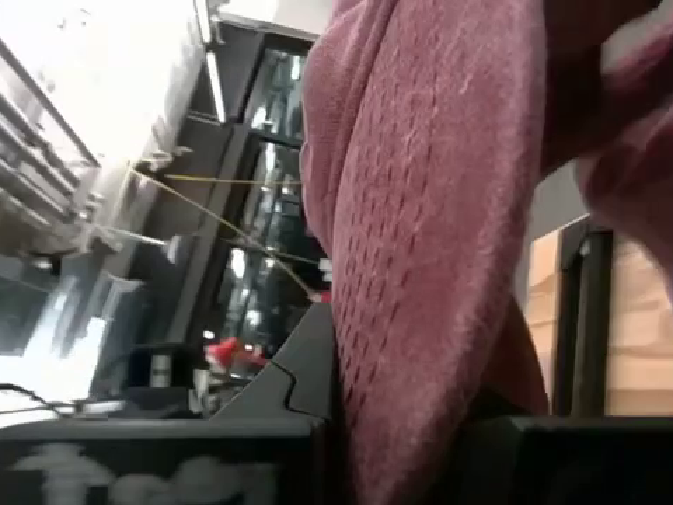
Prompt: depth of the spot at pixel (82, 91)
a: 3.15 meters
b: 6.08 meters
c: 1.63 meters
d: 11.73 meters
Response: a

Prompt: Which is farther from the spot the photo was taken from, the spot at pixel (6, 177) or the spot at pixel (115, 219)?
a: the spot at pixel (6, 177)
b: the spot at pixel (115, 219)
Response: b

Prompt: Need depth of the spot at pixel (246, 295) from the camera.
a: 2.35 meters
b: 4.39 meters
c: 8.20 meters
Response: b

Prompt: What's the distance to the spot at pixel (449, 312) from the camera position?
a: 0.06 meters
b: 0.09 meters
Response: a

